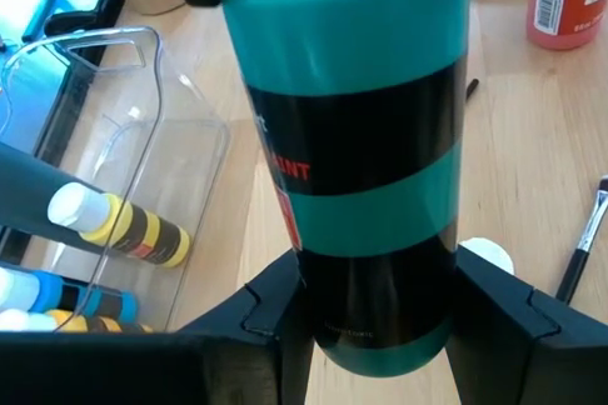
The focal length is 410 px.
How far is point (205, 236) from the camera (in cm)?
32.7
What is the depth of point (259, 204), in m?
0.323
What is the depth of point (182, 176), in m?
0.362
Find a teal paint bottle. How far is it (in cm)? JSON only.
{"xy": [348, 24], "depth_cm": 4.9}
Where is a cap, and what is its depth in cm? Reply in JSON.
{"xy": [78, 210], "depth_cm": 24.0}
